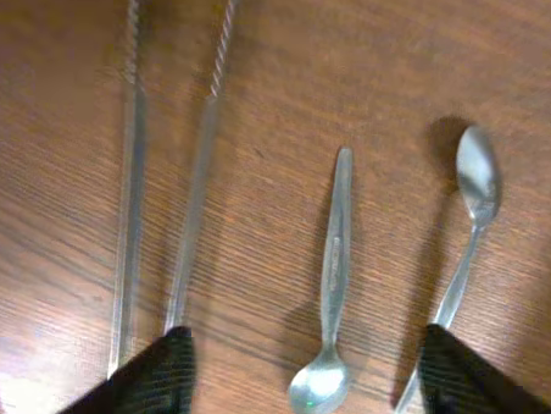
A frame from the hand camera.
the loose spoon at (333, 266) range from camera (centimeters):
18.5
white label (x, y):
White label not found
